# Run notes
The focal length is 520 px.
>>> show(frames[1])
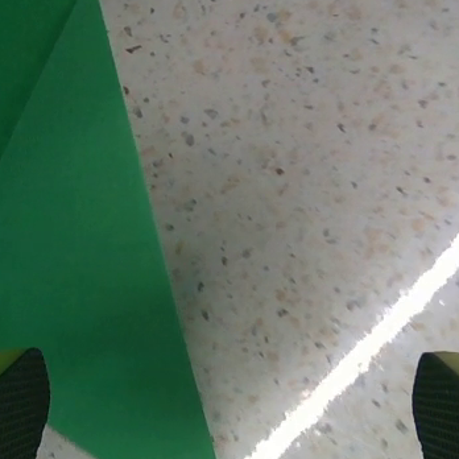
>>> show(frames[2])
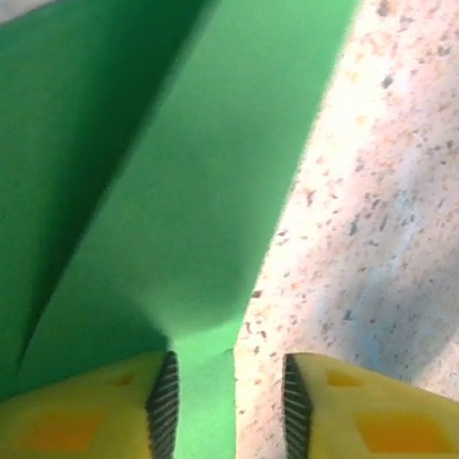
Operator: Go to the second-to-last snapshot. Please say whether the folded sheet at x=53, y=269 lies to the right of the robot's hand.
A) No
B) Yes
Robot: A
